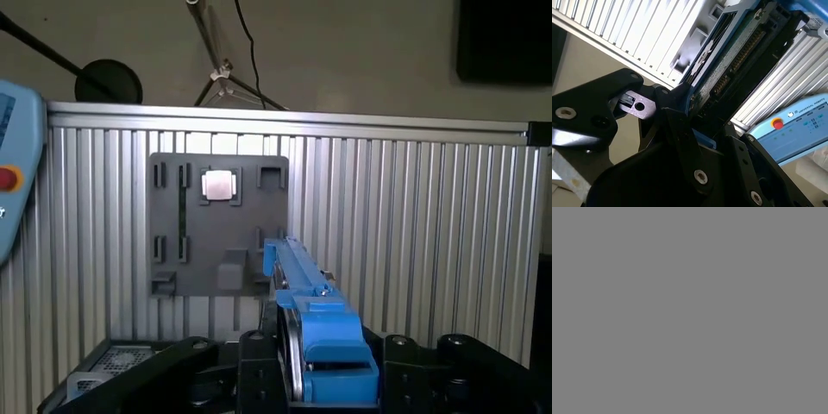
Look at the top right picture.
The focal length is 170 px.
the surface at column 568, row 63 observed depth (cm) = 143.7
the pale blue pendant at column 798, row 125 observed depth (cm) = 56.7
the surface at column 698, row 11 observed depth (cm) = 44.6
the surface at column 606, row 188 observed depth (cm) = 5.5
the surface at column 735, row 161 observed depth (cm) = 8.7
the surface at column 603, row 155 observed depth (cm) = 6.9
